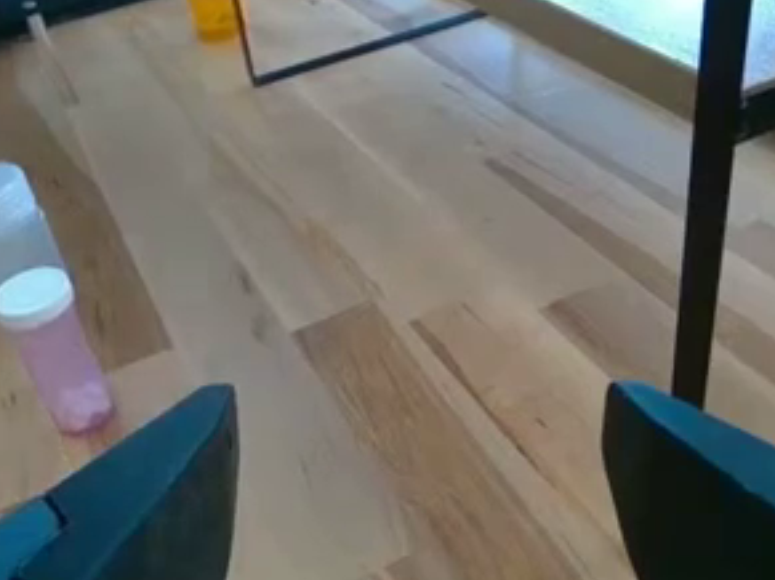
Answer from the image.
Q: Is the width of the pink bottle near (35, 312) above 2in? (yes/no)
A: no
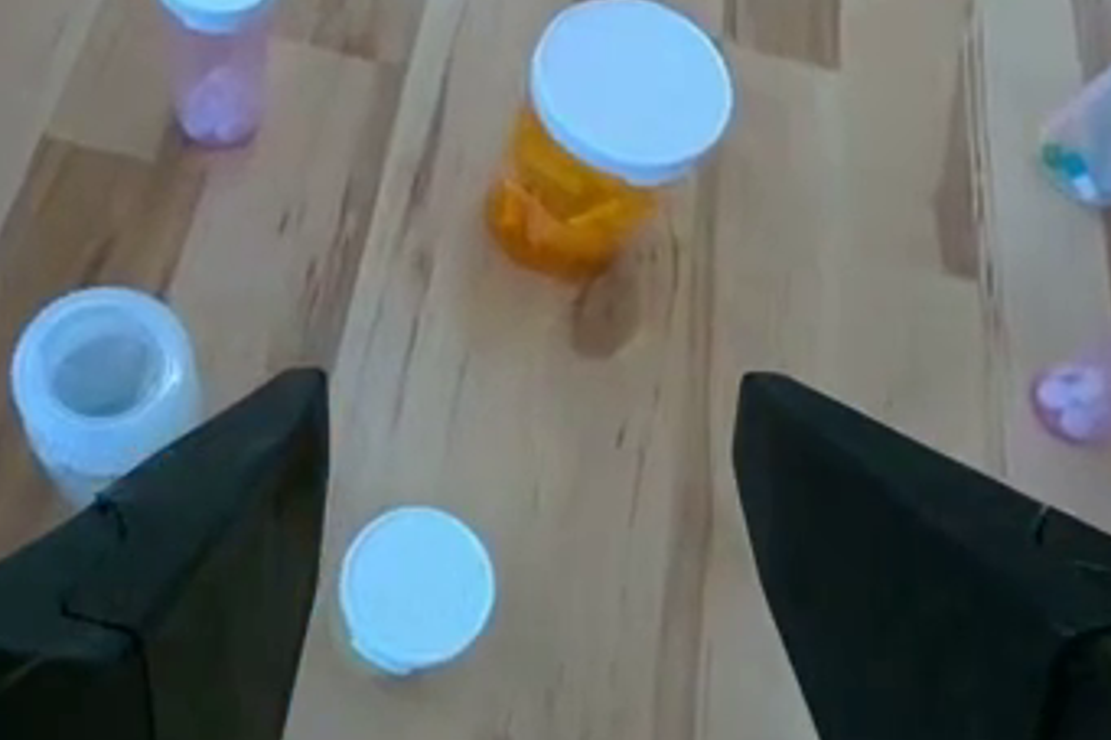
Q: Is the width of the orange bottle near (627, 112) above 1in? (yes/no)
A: yes
